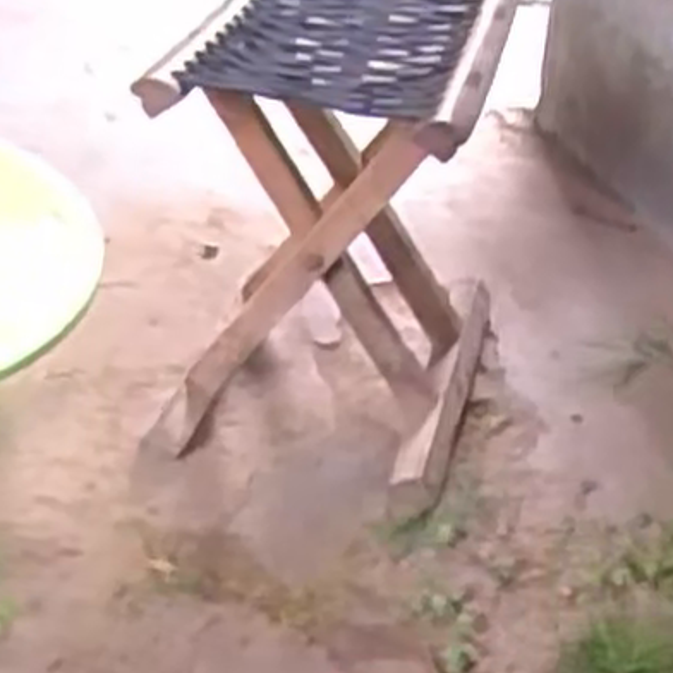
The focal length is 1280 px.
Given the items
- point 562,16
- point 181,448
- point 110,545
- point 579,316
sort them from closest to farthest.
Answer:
point 110,545 → point 181,448 → point 579,316 → point 562,16

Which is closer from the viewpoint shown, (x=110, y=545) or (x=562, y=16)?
(x=110, y=545)

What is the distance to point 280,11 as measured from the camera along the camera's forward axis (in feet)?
3.359

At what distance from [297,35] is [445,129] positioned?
22.1 cm

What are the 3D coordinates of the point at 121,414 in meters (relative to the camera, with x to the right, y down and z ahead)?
(-0.185, 0.065, 1.116)

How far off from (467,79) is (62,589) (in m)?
0.464

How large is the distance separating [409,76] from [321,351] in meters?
0.311

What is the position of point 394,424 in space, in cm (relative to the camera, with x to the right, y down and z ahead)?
(4.8, 7.2, 108.3)

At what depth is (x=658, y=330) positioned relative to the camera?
45.63 inches

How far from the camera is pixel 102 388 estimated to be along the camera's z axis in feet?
3.742

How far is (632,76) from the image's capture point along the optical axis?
1.319m

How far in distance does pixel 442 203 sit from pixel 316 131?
0.591 metres

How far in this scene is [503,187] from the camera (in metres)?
1.542

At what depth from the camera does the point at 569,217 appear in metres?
1.453

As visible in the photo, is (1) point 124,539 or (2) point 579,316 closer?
(1) point 124,539

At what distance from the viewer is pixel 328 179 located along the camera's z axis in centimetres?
104.3

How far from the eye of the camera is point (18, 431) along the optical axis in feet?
3.614

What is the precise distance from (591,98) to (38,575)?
0.803 m

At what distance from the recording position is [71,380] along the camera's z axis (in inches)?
45.28

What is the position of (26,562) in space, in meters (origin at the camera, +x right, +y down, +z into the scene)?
(-0.225, 0.161, 0.957)

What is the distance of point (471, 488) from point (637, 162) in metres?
0.499

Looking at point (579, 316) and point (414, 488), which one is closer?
point (414, 488)

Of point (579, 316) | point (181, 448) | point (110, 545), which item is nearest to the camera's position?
point (110, 545)
